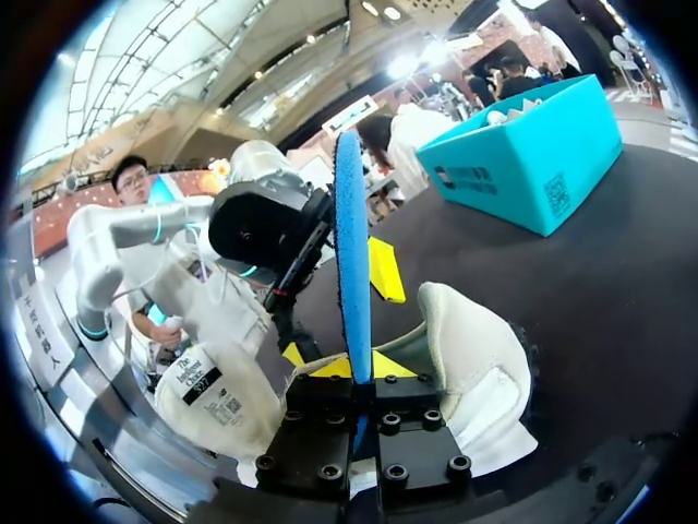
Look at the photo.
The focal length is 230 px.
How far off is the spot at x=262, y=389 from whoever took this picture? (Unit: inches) Around 5.2 inches
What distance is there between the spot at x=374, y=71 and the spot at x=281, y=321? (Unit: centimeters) Around 704.0 centimeters
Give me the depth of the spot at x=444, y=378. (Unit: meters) Around 0.076 meters
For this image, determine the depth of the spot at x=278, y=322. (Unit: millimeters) Around 201 millimeters
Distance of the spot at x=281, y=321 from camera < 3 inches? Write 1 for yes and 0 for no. 0
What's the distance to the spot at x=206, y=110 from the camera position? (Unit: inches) Around 136.2 inches
